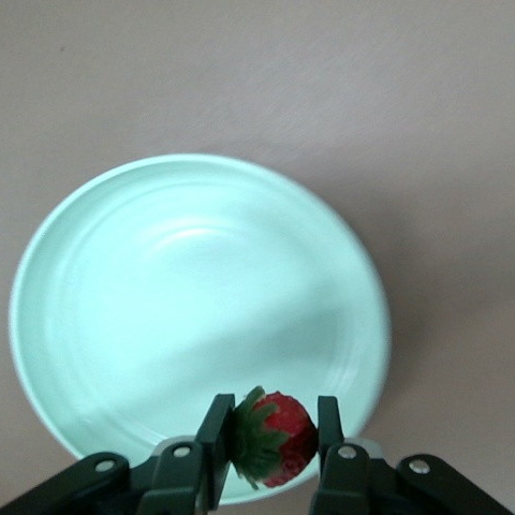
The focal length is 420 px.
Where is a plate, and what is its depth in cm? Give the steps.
Location: (191, 278)
Endpoints: (10, 329), (377, 279)
Size in the image = √((377 - 10)² + (329 - 279)²) = 370 px
Physical size ≈ 19.2 cm
Depth = focal length × physical size / size in the image = 420 × 19.2 / 370 = 21.8 cm
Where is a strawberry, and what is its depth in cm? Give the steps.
Location: (274, 445)
Endpoints: (237, 406), (301, 470)
Size in the image = √((301 - 237)² + (470 - 406)²) = 91 px
Physical size ≈ 3.0 cm
Depth = focal length × physical size / size in the image = 420 × 3.0 / 91 = 13.8 cm
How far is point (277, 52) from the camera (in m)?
0.211
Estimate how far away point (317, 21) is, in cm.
20.9
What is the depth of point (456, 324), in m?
0.241
